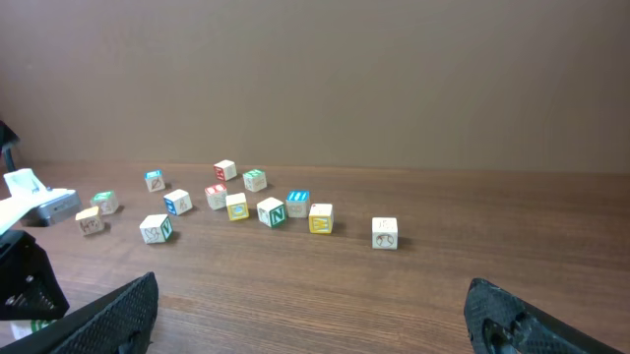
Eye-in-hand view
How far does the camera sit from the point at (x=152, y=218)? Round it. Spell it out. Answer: eighteen inches
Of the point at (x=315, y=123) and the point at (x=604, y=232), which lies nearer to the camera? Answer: the point at (x=604, y=232)
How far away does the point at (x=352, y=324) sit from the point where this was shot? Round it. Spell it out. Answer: twelve inches
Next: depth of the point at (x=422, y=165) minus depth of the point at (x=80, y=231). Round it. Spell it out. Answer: four inches
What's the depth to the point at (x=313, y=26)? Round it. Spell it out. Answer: twenty-two inches
